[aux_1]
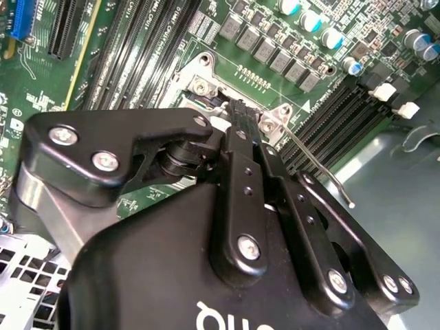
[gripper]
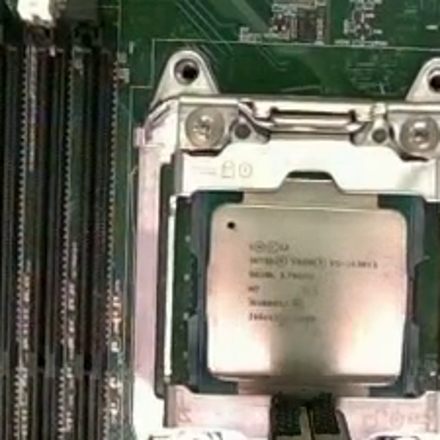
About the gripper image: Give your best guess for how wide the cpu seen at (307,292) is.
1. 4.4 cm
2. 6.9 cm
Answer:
1
